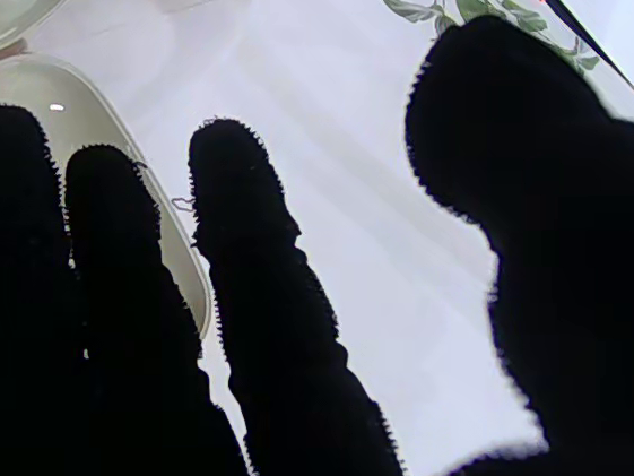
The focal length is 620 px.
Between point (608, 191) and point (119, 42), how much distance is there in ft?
1.70

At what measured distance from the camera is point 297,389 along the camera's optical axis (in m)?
0.10

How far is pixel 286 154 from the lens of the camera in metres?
0.61

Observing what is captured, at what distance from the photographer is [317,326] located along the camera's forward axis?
4.32 inches

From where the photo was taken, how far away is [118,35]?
1.676 feet

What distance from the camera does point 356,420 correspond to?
0.10m

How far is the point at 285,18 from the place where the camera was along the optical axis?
67.8cm

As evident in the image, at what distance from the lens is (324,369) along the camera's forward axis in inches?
4.15

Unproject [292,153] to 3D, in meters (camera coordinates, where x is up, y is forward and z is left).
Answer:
(0.084, 0.622, 0.027)

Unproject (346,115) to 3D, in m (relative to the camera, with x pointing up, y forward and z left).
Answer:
(0.134, 0.695, -0.028)

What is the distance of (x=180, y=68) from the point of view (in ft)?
1.82

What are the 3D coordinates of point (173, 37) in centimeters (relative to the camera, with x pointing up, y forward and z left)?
(18.8, 55.7, 13.3)

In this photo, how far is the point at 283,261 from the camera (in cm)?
11.3
